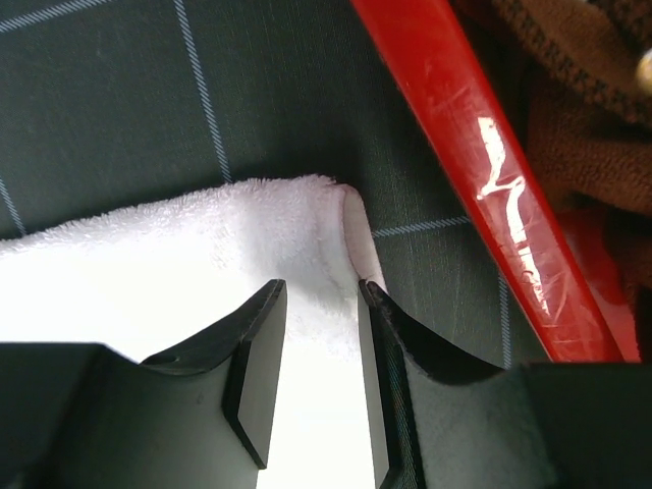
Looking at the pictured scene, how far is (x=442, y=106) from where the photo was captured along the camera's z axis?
7.4 centimetres

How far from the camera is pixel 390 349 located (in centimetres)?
8.8

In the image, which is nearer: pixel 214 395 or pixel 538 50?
pixel 214 395

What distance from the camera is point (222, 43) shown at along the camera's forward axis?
0.477ft

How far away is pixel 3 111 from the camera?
163 millimetres

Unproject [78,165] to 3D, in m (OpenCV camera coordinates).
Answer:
(-0.106, -0.033, 0.168)

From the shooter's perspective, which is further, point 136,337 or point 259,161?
point 136,337

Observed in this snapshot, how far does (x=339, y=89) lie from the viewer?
14.7 cm

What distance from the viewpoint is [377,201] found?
0.523 feet

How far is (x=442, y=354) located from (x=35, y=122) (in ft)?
0.596

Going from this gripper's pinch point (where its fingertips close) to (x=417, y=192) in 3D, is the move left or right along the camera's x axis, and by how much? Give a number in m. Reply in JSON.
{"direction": "right", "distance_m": 0.038}

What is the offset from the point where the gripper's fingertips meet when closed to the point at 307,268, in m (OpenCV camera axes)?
(-0.005, -0.009, 0.006)

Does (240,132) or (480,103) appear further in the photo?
(240,132)

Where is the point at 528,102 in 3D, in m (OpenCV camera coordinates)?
(0.057, -0.040, 0.112)

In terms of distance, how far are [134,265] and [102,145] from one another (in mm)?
52

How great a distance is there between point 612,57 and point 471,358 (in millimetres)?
76

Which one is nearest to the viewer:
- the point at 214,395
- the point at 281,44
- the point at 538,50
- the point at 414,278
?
the point at 214,395

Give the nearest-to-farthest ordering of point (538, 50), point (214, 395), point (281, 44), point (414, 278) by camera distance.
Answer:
1. point (214, 395)
2. point (538, 50)
3. point (281, 44)
4. point (414, 278)

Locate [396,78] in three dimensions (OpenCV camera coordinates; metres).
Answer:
(0.013, -0.031, 0.075)

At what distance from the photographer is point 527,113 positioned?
0.112 meters

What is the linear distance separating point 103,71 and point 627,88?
0.557ft

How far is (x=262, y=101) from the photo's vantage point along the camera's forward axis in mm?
151

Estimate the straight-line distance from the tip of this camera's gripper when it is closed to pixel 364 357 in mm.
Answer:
28

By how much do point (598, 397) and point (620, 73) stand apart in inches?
3.46

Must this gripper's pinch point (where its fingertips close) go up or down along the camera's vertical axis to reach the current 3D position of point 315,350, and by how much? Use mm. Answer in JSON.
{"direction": "down", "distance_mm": 28}

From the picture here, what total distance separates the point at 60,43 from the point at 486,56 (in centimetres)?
15.5

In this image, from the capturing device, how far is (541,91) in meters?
0.106
